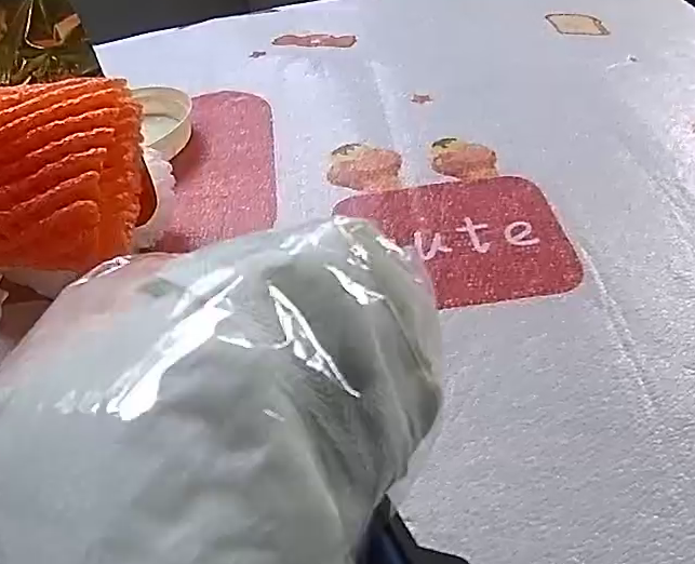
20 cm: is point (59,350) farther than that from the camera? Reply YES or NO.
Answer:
NO
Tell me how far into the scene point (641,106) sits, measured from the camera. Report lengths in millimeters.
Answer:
It's about 333 mm away.
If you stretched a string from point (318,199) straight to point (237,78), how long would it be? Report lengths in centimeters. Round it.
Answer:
It comes to 16 cm.
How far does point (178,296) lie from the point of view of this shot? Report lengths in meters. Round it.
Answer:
The depth is 0.09 m.
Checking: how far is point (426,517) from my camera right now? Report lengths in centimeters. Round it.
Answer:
I'd estimate 17 cm.
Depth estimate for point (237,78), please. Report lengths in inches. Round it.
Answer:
About 16 in from the camera.
